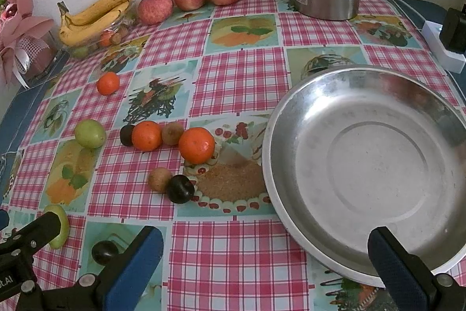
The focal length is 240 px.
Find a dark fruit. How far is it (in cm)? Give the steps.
Pixel: (180, 191)
Opposite edges: (170, 180), (190, 200)
Apparent size = √((190 − 170)² + (200 − 180)²) = 28 px
Real size ≈ 2.5 cm
Distance from the camera = focal length × real size ÷ apparent size = 240 × 2.5 ÷ 28 = 21.4 cm
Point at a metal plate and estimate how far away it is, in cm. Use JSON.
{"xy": [362, 148], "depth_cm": 23.1}
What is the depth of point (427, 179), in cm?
20.5
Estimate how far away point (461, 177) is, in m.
0.189
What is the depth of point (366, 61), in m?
0.294
